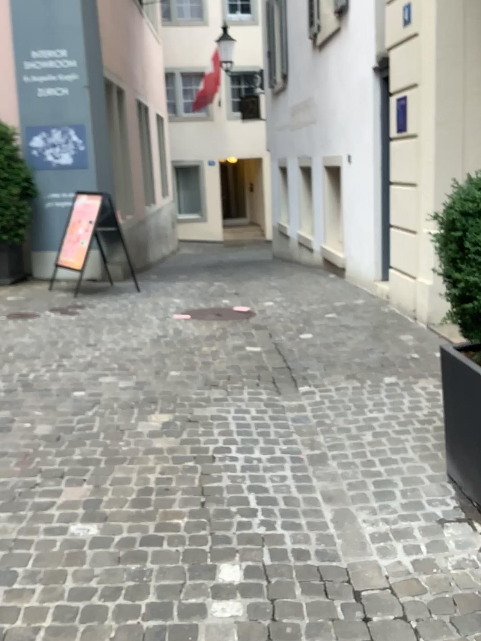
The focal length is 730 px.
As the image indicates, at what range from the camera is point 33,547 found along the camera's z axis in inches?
108

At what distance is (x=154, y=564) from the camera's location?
263 cm

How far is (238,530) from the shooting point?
112 inches

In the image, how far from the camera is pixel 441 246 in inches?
109

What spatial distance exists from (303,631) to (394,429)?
1.61 m

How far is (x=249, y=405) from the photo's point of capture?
4.12m

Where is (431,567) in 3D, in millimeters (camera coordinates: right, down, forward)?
(679, 876, 2598)

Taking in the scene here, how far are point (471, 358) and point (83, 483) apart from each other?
5.70 feet

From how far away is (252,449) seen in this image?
357 centimetres

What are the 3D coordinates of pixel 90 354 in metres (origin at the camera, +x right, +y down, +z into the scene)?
(-1.03, 0.23, 5.03)

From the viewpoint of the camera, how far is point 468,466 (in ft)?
9.37

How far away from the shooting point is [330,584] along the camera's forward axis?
8.29ft

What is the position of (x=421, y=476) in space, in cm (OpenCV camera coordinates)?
(80, 69, 322)

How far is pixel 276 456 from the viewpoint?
349 cm
